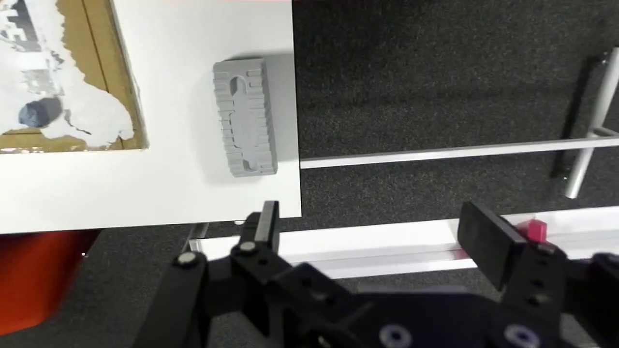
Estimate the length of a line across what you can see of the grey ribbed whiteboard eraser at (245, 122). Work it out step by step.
Physical size ~ 13.3 cm
Edges: (237, 60), (252, 175)
Apparent size = sqrt((252 - 237)**2 + (175 - 60)**2) = 116 px
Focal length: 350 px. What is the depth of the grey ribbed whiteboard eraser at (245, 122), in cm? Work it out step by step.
Depth = focal length * physical size / apparent size = 350 * 13.3 / 116 = 40.1 cm
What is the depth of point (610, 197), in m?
1.54
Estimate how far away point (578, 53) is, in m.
1.25
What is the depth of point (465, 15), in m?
1.18
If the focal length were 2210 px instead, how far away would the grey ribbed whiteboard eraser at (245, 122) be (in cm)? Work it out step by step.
Depth = focal length * physical size / apparent size = 2210 * 13.3 / 116 = 253.4 cm
